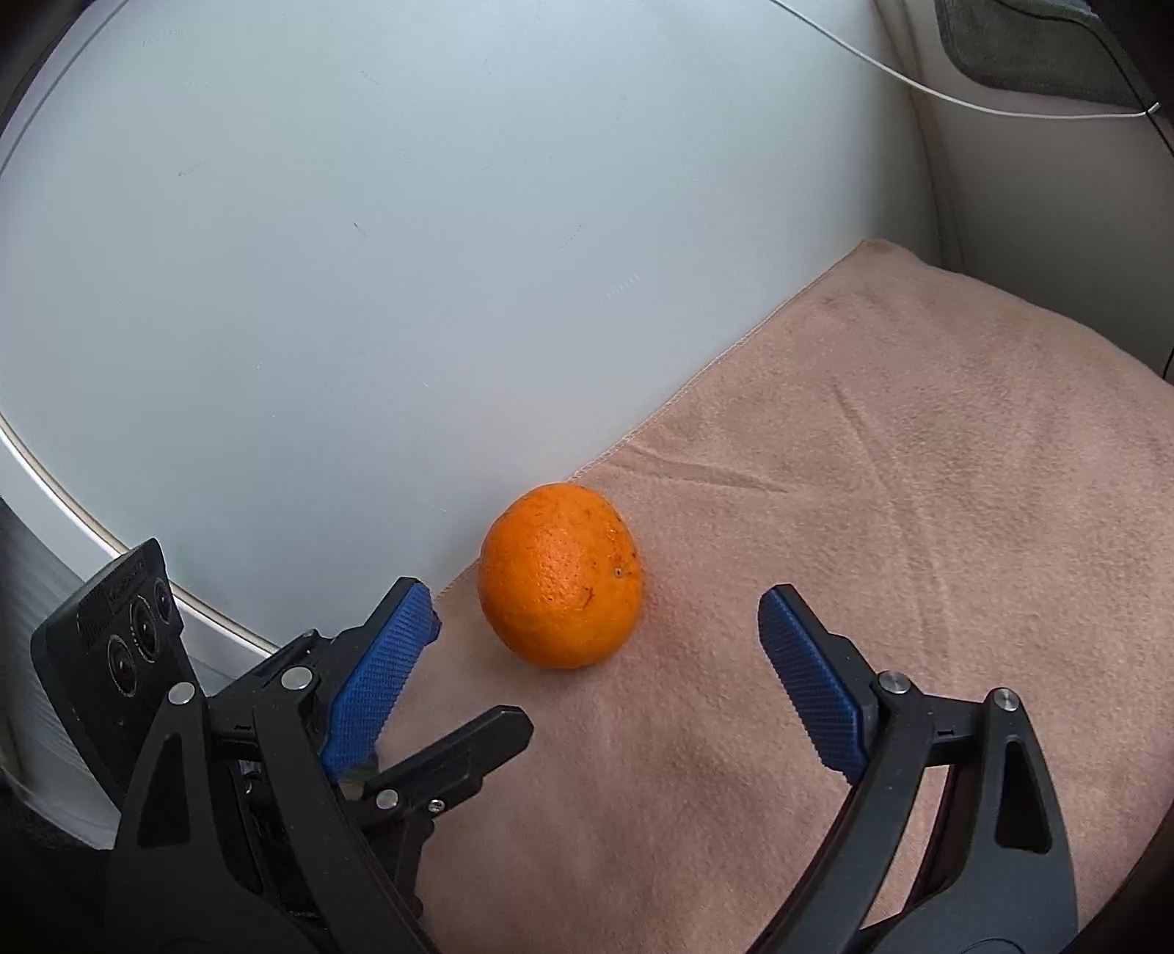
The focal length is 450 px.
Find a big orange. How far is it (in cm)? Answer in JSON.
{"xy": [560, 577], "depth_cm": 15.3}
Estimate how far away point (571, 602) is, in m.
0.152
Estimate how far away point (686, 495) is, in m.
0.213
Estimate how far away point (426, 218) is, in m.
0.154
